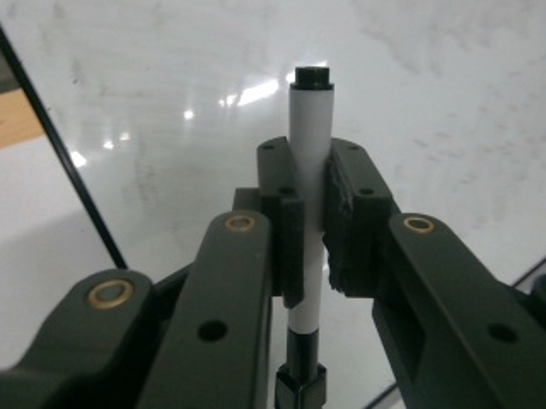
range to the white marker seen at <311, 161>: 10.3 cm
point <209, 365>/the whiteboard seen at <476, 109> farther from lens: the whiteboard seen at <476, 109>
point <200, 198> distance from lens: 13.6 cm
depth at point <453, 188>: 18.1 cm
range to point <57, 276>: 22.7 cm
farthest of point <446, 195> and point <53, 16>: point <446, 195>
